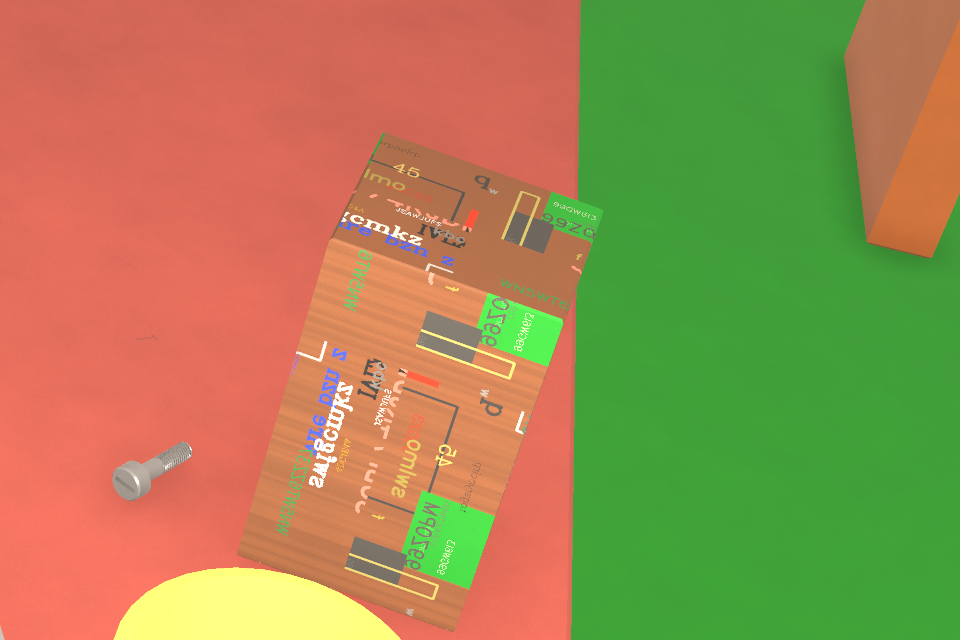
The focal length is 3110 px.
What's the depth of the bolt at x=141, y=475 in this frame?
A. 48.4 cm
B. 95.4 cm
B
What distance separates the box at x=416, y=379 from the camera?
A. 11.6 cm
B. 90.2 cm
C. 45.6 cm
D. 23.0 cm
B
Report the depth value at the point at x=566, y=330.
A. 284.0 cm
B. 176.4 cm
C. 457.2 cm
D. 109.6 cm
D
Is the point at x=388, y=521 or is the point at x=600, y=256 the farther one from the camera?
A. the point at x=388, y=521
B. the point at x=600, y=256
B
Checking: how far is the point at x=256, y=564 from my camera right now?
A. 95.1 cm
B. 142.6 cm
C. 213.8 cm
A
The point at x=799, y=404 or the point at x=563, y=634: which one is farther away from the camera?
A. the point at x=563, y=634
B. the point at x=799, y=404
B
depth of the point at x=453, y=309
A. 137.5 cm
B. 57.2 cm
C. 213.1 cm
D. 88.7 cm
D
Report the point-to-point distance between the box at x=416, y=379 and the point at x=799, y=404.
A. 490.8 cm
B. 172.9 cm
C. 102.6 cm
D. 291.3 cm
B
